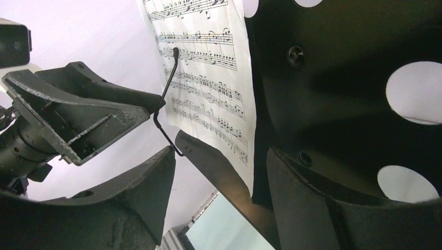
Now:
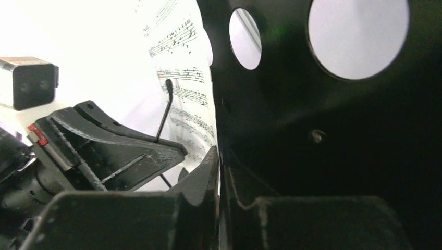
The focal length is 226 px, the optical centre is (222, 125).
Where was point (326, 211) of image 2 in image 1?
on the gripper
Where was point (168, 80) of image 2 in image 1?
[173, 46]
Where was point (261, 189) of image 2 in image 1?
on the gripper
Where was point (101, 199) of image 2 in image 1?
on the gripper
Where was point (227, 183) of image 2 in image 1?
on the gripper
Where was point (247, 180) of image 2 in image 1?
on the gripper
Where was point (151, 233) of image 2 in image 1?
on the gripper
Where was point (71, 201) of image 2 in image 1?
on the gripper
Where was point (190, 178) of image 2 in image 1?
on the gripper
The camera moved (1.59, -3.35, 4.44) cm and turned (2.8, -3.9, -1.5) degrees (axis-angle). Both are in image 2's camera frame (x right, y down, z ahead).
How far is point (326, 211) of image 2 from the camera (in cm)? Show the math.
Same point in image 1: it moves with the camera, so can't triangulate
Depth ≈ 3.3 cm
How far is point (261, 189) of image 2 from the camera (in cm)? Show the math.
Same point in image 1: it moves with the camera, so can't triangulate
Depth ≈ 8.0 cm
